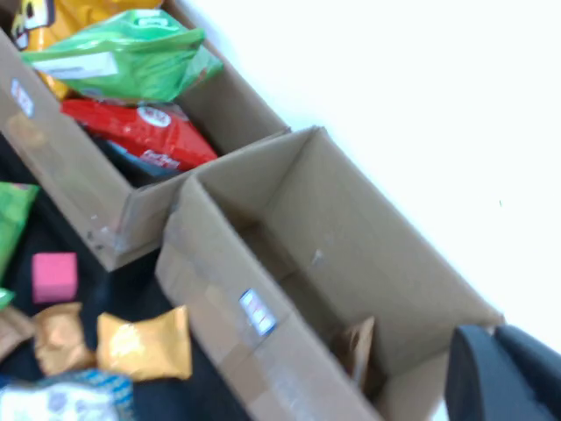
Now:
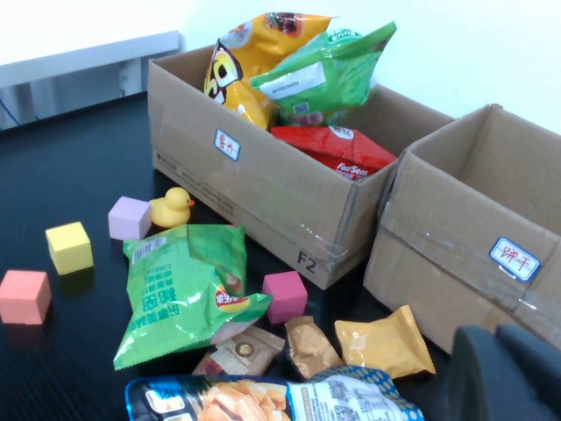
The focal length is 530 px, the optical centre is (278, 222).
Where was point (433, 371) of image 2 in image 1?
[185, 377]
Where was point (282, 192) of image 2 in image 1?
[70, 171]
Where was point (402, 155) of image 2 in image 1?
[188, 175]
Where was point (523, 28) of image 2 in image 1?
[363, 57]
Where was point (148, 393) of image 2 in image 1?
out of view
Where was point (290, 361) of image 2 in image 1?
[35, 353]
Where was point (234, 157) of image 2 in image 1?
[28, 113]
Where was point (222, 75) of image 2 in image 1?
[29, 15]
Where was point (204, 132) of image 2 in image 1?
[3, 73]
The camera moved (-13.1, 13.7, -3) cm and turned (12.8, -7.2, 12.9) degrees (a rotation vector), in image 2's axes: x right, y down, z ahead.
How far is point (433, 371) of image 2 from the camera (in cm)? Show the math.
Match in image 1: (185, 377)
Lens distortion: small
With the camera's turn undone = (185, 377) rotated by (-12.8, 7.2, -12.9) degrees = (301, 525)
Parallax in y = 525 - 371 = 154 px
Pixels from centre = 525 - 222 = 303 px
Depth = (focal length * move down - pixels from centre * move ahead) / parallax = (530 * 13.7 - 303 * (-3)) / 154 = (7261 - (-909)) / 154 = 8170 / 154 = 53.1 cm
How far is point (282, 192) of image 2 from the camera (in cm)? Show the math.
Match in image 1: (70, 171)
Lens distortion: small
With the camera's turn undone = (70, 171) rotated by (-12.8, 7.2, -12.9) degrees = (149, 328)
Parallax in y = 328 - 192 = 136 px
Pixels from centre = 328 - 222 = 106 px
Depth = (focal length * move down - pixels from centre * move ahead) / parallax = (530 * 13.7 - 106 * (-3)) / 136 = (7261 - (-318)) / 136 = 7579 / 136 = 55.7 cm
